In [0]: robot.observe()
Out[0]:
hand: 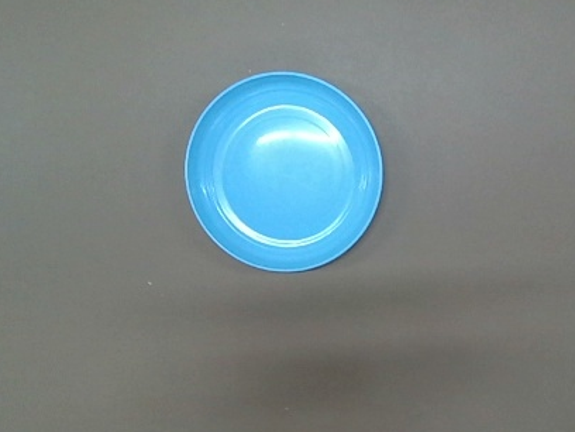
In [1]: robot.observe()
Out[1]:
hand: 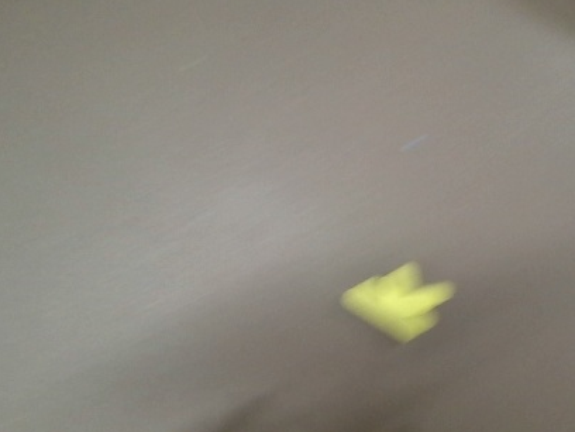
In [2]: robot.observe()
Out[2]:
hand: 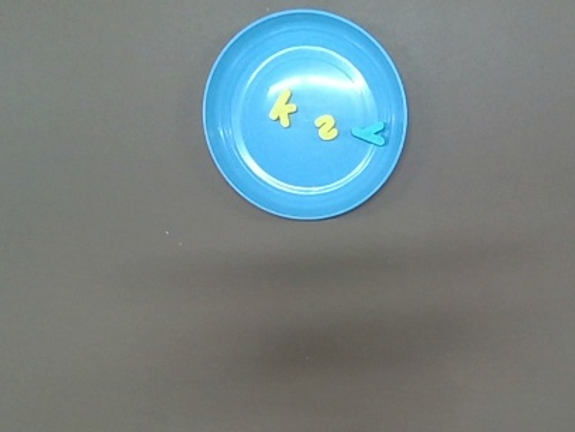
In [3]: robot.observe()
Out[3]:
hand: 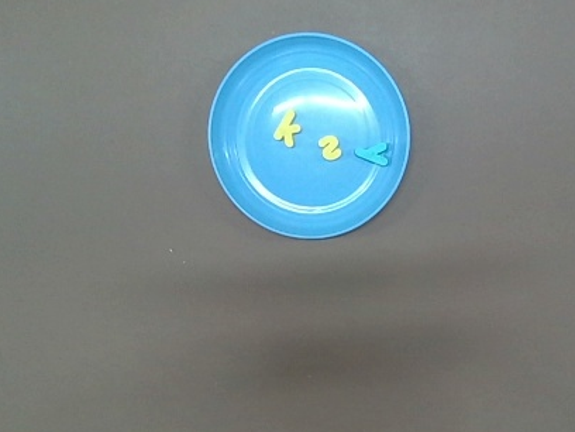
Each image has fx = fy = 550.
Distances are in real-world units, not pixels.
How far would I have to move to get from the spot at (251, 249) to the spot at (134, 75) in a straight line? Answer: 210 millimeters
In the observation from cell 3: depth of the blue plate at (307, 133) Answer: 562 millimeters
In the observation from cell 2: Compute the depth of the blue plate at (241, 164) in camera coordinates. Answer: 568 millimeters
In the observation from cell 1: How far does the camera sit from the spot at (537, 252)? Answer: 229 millimeters
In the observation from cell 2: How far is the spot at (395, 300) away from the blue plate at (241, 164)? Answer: 215 millimeters
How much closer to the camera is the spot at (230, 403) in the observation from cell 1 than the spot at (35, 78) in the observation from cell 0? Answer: 388 millimeters
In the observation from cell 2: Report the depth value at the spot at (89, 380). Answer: 634 millimeters
